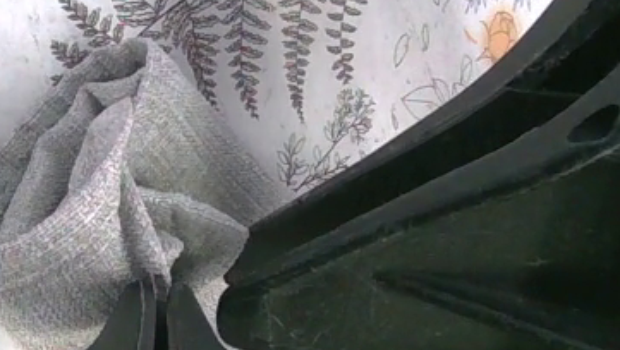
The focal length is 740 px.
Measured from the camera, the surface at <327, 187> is 16.7 cm away.
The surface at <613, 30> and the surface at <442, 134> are 3.8 cm apart.
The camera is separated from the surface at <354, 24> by 24.8 cm.
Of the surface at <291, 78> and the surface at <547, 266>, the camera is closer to the surface at <547, 266>.
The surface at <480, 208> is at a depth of 13.5 cm.
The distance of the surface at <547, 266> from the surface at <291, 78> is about 11.2 cm.
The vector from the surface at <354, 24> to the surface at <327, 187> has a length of 9.6 cm.
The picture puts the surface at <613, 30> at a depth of 15.9 cm.
